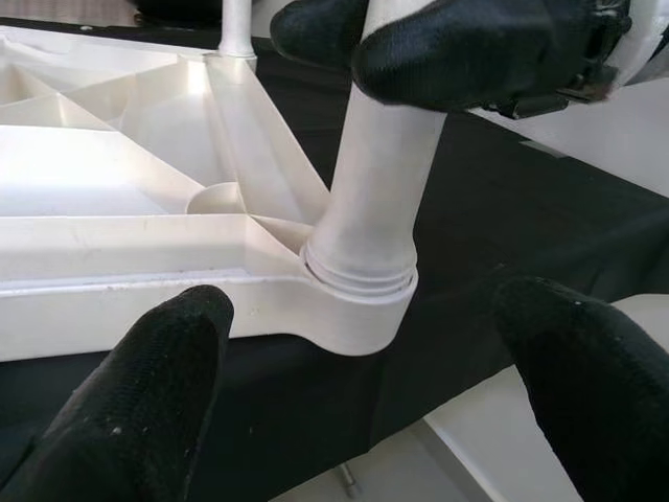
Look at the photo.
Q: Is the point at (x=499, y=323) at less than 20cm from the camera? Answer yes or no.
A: yes
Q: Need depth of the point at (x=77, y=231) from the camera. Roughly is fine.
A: 19cm
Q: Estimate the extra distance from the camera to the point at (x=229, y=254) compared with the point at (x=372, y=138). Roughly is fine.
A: 6cm
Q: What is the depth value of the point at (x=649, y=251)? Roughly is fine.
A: 47cm
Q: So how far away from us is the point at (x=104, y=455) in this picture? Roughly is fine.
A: 5cm
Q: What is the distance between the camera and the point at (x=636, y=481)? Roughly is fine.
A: 6cm
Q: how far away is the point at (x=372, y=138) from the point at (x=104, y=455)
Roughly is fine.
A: 13cm
